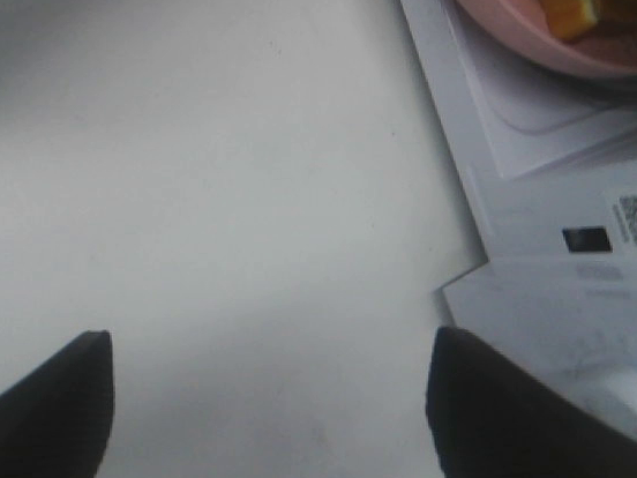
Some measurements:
If I poke the sandwich seen at x=566, y=1 on its right side, will it slide toward the centre of the photo?
yes

Which direction in the camera image, left or right, would you advise sending the gripper so it ends up nearer the sandwich seen at x=566, y=1?
right

After spinning the image a full circle, would the plate seen at x=527, y=24 lie right or left of centre?
right

